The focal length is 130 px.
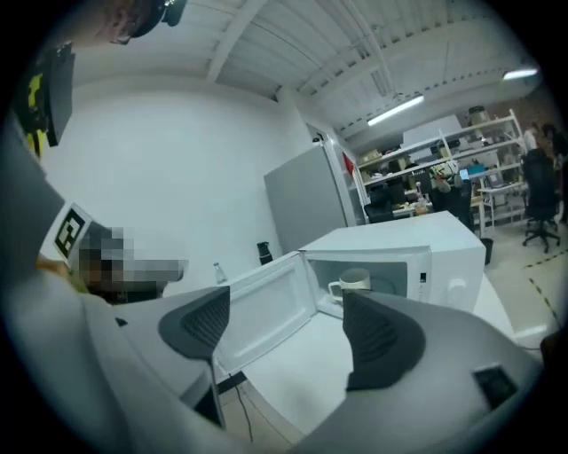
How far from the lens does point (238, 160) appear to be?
96.9 cm

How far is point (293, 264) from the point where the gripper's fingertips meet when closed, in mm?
298

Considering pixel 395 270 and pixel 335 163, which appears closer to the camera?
pixel 395 270

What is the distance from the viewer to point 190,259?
0.67m

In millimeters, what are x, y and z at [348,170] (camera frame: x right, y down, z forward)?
(420, -364, 795)

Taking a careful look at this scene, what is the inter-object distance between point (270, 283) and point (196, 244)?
1.976 ft

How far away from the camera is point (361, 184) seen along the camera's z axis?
2706 millimetres

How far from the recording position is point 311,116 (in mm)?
1470

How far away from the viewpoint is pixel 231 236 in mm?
849

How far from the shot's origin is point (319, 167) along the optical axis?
2.315 ft

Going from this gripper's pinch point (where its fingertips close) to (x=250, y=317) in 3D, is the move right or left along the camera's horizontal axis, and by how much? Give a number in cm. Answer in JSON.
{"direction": "left", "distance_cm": 8.3}

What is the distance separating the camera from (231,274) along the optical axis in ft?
2.63

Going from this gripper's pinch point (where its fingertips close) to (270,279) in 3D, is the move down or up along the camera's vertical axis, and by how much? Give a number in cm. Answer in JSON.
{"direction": "down", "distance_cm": 9.4}

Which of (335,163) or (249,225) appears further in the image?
(249,225)

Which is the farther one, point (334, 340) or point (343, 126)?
point (343, 126)

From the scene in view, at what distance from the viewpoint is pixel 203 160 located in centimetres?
79.5

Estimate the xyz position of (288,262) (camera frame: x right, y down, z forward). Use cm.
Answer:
(1.3, 11.1, 38.8)

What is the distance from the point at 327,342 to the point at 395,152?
323.8 cm

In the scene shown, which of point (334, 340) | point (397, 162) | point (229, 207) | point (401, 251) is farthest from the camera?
point (397, 162)

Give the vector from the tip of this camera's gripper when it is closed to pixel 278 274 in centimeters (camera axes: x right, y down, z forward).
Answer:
(-1.1, 8.4, 25.7)

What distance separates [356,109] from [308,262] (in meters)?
3.27

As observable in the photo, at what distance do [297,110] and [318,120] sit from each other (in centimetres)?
45.6

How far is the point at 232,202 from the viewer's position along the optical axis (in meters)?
0.89

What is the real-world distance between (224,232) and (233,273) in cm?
27.4

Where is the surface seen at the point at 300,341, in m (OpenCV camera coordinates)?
(0.048, 0.352, 0.328)

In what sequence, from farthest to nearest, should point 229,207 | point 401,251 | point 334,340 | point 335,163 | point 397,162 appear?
point 397,162 > point 229,207 > point 335,163 > point 334,340 > point 401,251

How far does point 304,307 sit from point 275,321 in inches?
4.43
